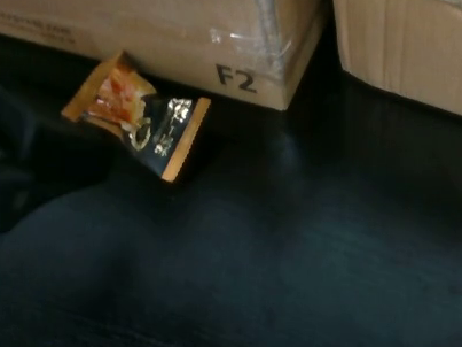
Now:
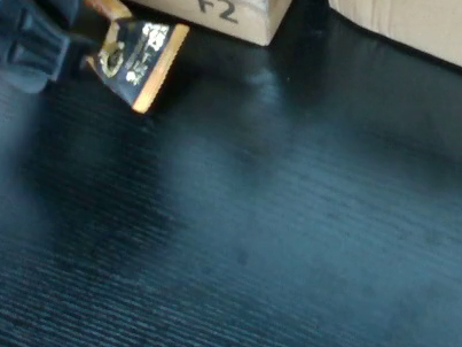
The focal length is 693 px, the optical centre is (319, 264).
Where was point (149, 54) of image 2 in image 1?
[175, 127]
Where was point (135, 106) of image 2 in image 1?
[164, 176]
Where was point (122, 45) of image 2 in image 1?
[148, 120]
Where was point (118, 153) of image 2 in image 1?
[149, 221]
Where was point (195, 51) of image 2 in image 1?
[216, 121]
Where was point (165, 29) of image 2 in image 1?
[189, 103]
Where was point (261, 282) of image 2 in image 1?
[291, 339]
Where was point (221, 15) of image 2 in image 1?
[241, 86]
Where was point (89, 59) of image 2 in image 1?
[119, 134]
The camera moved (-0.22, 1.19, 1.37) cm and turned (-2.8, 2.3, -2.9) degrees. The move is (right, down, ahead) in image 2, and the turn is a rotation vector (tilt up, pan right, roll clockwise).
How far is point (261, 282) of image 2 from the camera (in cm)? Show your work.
Match in image 1: (291, 339)
Lens distortion: small
Without the rotation = (291, 339) rotated by (2.8, -2.3, 2.9) degrees = (260, 303)
Shift in y = 303 - 282 = 21 px
Pixels from centre = 303 - 264 = 39 px
Depth = (focal length * move down - pixels from centre * move ahead) / shift = (693 * 1.19 - 39 * 1.37) / 21 = (824.67 - 53.43) / 21 = 771.24 / 21 = 36.7 cm
